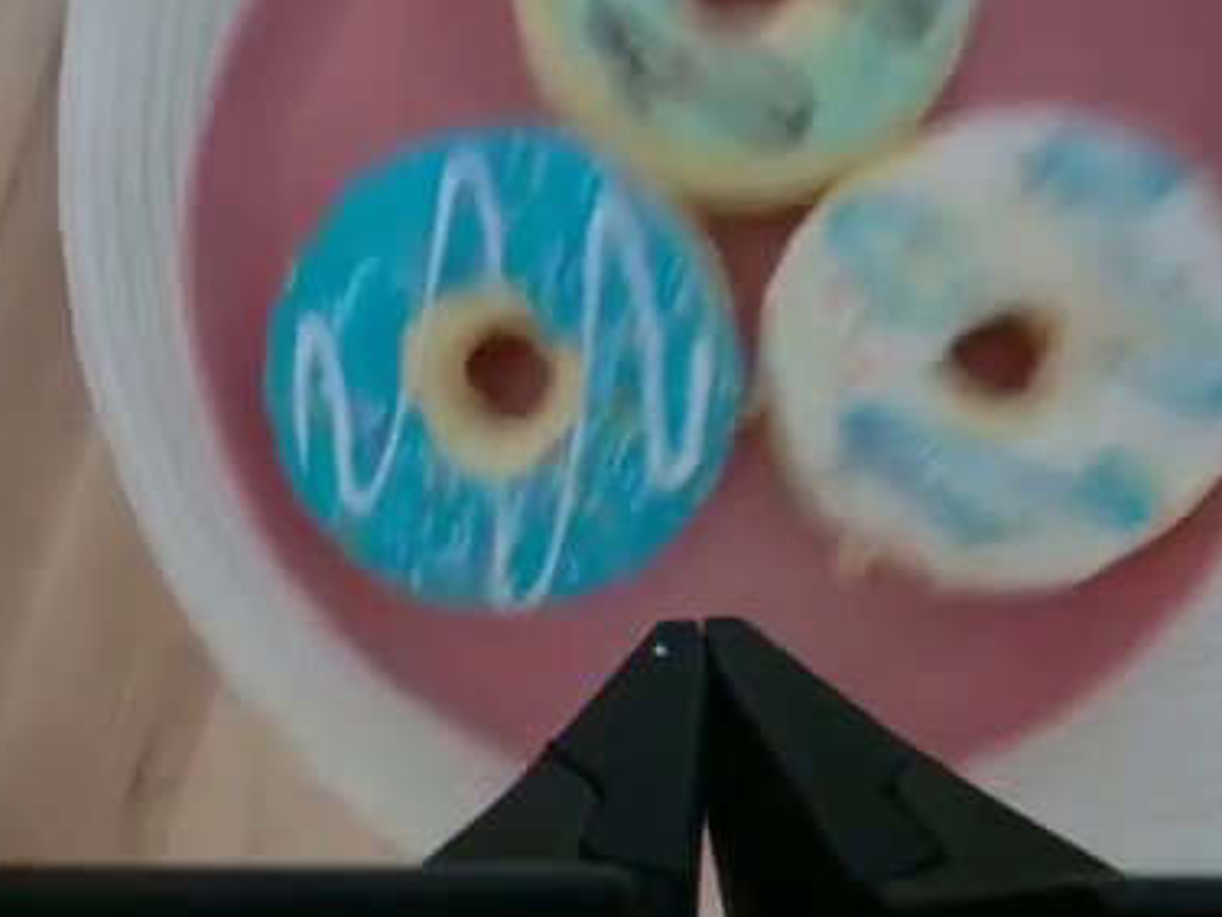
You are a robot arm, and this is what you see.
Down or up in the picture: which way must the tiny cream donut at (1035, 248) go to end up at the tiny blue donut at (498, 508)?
Down
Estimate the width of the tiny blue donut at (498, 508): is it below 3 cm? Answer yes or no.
No
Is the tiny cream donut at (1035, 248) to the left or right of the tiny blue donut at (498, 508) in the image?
Right
